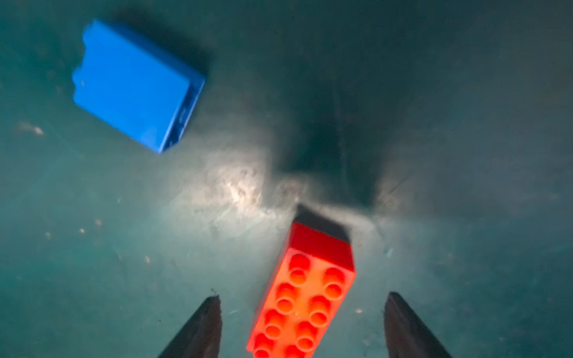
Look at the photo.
Checking: how far is the surface at 558,133 from my camera right now?
A: 17.0 centimeters
B: 10.5 centimeters
C: 6.5 centimeters
B
When you look at this picture and think about how far things are from the camera, which would you say is nearer, the surface at 256,259 or the surface at 205,339?
A: the surface at 256,259
B: the surface at 205,339
B
what is distance between the surface at 20,205 and the surface at 205,339
A: 8.4 centimeters
B: 13.2 centimeters
C: 3.3 centimeters
D: 5.3 centimeters
B
Which object, the surface at 20,205 or the surface at 435,87, has more distance to the camera?
A: the surface at 20,205
B: the surface at 435,87
A
In terms of distance to the camera, which is greater: the surface at 62,348 or the surface at 133,130?
A: the surface at 133,130
B: the surface at 62,348
B
How far is it from the surface at 558,133 over to the surface at 133,130?
A: 10.5 centimeters
B: 17.3 centimeters
B
What is the Euclidean distance between the surface at 435,87 and the surface at 256,259?
A: 11.3 centimeters
B: 2.6 centimeters
C: 1.2 centimeters
D: 5.4 centimeters
A
